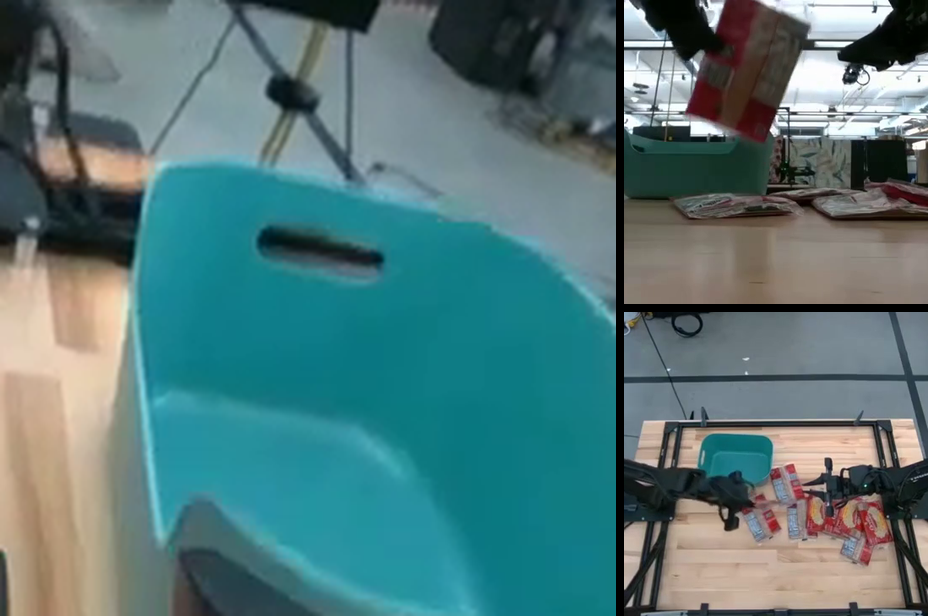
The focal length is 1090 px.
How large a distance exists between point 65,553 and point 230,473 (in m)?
0.105

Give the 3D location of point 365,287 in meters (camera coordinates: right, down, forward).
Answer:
(0.023, -0.009, 0.528)

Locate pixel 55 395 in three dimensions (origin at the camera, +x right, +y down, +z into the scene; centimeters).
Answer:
(-11.7, 4.0, 50.1)

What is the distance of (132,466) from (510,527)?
0.173 metres

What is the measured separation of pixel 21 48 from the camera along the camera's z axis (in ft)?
1.880

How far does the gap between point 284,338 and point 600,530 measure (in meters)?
0.166

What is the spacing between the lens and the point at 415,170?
379.1cm

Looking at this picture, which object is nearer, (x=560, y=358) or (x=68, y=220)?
(x=560, y=358)

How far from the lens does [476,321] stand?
52.7 centimetres

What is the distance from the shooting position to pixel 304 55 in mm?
1275

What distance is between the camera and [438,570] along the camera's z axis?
1.608ft

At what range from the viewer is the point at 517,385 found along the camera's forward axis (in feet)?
1.652

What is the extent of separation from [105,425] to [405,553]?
14.2 centimetres

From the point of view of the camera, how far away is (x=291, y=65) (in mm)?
1282

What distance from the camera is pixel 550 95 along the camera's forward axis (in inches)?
192.70

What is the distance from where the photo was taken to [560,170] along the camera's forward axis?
426.3 cm

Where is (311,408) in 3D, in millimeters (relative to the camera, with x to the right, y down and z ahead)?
(-1, 49, 548)

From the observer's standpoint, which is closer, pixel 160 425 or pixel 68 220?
pixel 160 425

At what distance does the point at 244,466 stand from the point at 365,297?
0.096 m

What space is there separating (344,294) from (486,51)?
15.156 feet
